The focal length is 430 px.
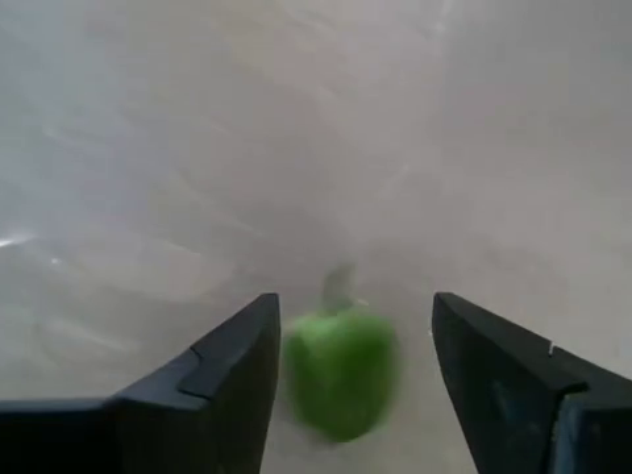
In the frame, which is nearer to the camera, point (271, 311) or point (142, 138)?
point (271, 311)

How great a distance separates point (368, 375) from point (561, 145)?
0.331ft

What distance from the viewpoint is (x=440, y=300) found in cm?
10.2

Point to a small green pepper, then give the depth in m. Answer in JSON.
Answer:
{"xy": [341, 369], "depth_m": 0.135}

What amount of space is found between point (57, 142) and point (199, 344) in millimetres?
102

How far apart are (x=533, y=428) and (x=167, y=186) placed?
119mm

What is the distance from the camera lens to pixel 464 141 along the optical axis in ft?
0.467

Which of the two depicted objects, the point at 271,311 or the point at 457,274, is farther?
the point at 457,274

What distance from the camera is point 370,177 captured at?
5.53 inches

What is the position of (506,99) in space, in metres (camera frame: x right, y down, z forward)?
(0.065, -0.047, 0.144)

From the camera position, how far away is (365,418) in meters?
0.135

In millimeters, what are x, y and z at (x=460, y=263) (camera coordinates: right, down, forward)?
(47, 9, 139)

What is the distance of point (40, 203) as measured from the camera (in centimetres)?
13.7

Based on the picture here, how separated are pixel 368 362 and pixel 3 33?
0.159 m

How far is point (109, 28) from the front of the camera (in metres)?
0.141

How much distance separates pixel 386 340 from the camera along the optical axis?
0.448ft

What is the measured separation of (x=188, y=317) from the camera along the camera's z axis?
0.444ft
